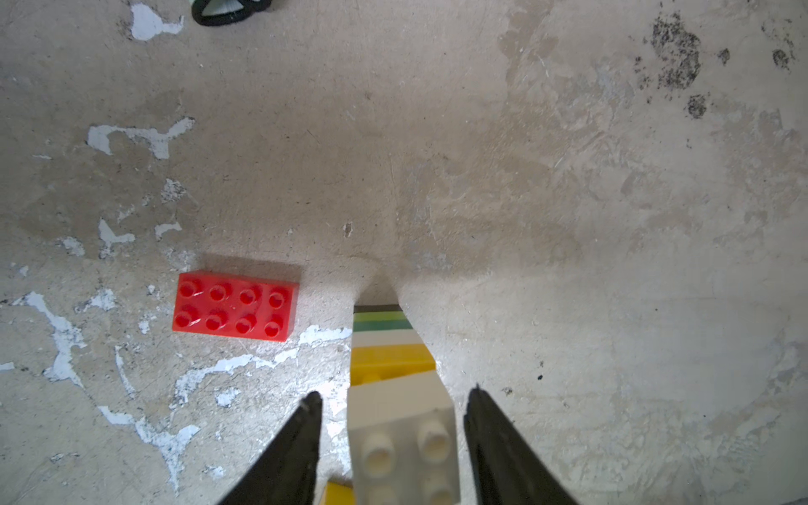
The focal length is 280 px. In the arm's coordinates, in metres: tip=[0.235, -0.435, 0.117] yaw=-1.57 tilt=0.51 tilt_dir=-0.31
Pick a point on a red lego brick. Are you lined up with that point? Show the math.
Red lego brick: pixel (236, 304)
Spot straight below the gripper: (400, 407)
Offset right in the image ≈ -0.083 m
Offset up in the image ≈ 0.021 m
Image right, in the arm's axes = (cos(yaw), sin(yaw)) = (cos(-1.57), sin(-1.57)) = (0.001, -1.000)
Image up, in the arm's axes = (-sin(yaw), cos(yaw)) = (1.000, 0.001)
Move = offset right × image right + offset up × image up = -0.083 × (0.001, -1.000) + 0.021 × (1.000, 0.001) = (0.021, 0.083) m
New position = tip + move = (0.235, -0.435) + (0.021, 0.083) = (0.256, -0.352) m
Distance to move = √(0.021² + 0.083²) = 0.086 m
Lined up (within 0.02 m)? 0.086 ≥ 0.02, so no
